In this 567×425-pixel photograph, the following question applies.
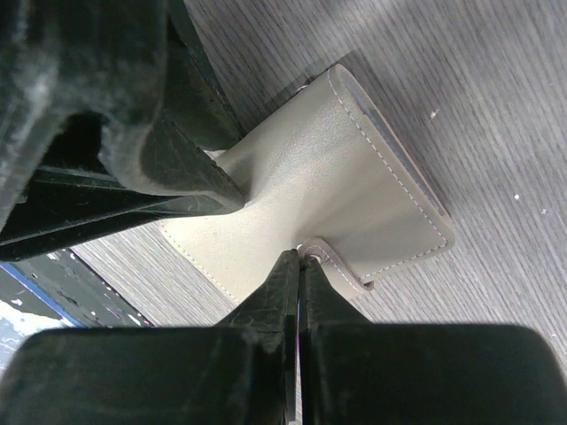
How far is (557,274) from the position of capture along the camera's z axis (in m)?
0.148

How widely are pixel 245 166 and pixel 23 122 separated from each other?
0.106 meters

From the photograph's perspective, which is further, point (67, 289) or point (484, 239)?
point (67, 289)

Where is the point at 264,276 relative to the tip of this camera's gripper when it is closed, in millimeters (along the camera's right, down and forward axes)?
(-14, 8, 17)

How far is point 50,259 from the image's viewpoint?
0.810 feet

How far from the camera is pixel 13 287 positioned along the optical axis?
273 mm

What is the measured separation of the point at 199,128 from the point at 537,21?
0.108 m

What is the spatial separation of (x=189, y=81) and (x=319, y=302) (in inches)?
2.75

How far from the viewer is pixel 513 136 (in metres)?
0.124

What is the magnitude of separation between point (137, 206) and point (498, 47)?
0.116 meters

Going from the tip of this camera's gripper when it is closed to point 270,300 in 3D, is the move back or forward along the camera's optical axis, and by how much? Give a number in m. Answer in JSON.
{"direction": "back", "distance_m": 0.052}

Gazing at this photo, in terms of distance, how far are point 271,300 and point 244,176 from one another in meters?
0.061

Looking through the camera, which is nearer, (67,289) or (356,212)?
(356,212)

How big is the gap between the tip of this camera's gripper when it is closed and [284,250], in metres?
0.009

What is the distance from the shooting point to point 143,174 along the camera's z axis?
0.064 metres

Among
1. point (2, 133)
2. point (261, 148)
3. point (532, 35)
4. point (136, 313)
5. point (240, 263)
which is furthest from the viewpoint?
point (136, 313)

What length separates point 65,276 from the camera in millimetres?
254

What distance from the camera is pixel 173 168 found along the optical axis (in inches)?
3.25

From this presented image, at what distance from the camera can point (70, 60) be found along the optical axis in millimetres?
33

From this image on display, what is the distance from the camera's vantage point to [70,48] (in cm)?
3.3

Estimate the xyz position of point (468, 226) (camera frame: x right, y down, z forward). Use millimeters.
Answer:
(74, 5, 148)

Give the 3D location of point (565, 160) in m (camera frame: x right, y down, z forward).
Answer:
(0.095, -0.018, 0.123)

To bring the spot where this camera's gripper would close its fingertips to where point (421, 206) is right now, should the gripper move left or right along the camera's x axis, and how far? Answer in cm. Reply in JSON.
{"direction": "right", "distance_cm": 3.9}

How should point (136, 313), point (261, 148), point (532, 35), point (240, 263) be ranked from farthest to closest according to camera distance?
point (136, 313)
point (240, 263)
point (261, 148)
point (532, 35)

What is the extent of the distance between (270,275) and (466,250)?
0.286 ft

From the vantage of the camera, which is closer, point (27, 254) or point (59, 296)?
point (27, 254)

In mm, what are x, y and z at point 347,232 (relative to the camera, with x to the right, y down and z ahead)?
(24, 7, 139)
